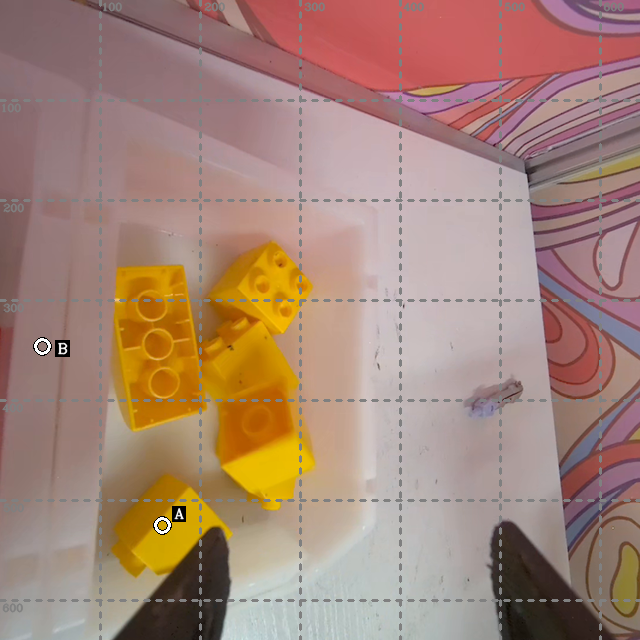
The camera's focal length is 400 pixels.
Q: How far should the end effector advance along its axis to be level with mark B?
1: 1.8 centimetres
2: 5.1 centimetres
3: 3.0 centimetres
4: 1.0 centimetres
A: 3
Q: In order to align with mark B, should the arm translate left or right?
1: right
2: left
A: 2
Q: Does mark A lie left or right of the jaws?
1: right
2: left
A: 2
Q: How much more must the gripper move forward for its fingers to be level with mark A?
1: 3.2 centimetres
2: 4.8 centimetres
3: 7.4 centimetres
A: 2
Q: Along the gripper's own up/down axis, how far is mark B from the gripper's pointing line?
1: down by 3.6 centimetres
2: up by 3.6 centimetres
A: 2
